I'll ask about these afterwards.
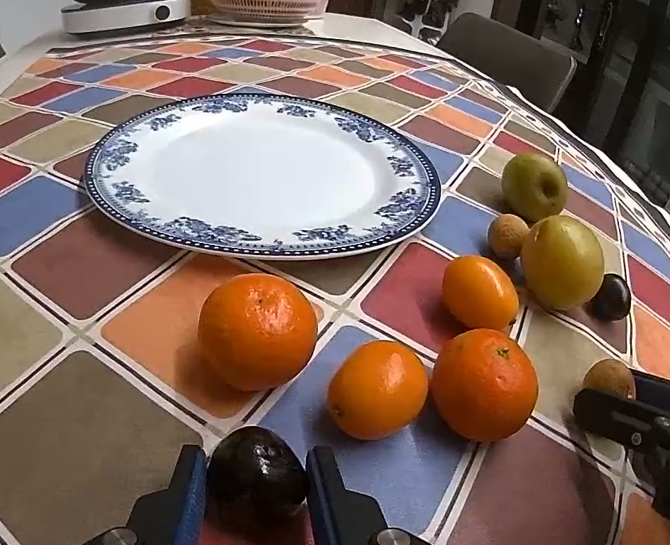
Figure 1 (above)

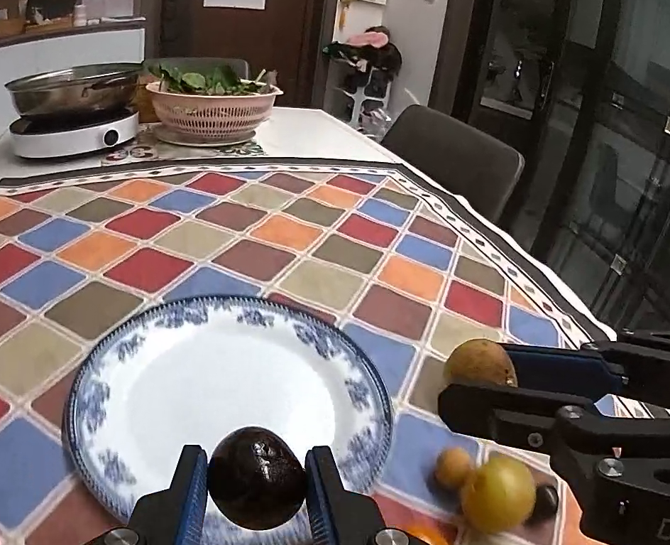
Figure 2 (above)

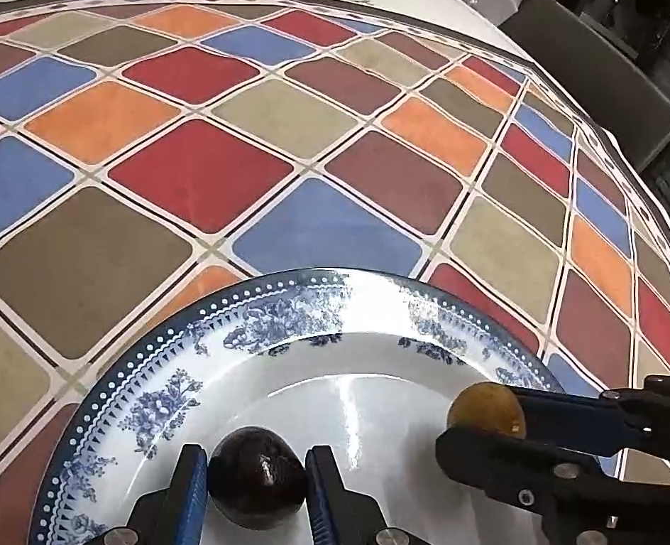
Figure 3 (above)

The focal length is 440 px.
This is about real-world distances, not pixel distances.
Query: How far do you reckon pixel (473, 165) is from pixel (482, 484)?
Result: 0.220 m.
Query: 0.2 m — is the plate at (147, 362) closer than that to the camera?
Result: Yes.
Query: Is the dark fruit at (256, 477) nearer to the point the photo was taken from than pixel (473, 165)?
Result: Yes.
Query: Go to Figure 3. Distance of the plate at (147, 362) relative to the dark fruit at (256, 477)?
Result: 0.052 m.
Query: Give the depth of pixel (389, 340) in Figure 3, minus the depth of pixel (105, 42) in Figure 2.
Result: -1.310 m.
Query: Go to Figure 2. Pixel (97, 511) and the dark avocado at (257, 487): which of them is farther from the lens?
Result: Pixel (97, 511).
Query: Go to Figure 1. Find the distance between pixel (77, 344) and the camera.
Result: 0.148 m.
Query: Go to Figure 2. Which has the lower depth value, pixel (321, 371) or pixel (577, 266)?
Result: Pixel (321, 371).
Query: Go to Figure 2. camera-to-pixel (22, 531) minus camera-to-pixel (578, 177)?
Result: -1.195 m.
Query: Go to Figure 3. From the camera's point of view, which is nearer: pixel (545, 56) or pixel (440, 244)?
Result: Pixel (440, 244).
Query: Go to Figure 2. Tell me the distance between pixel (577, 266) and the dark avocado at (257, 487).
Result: 1.615 m.
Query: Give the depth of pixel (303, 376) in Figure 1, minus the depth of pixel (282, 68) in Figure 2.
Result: -2.146 m.
